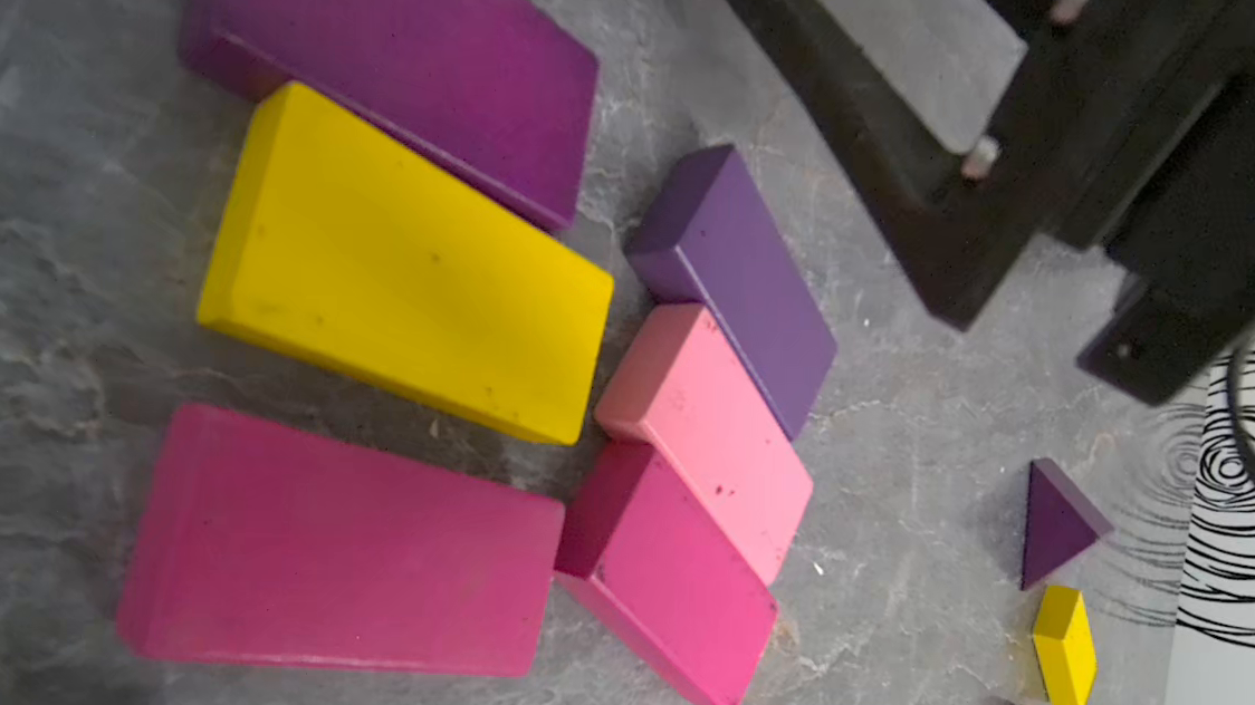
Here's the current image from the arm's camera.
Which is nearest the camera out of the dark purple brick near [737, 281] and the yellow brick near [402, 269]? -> the yellow brick
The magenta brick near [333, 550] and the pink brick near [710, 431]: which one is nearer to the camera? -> the magenta brick
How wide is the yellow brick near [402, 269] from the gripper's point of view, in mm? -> 31mm
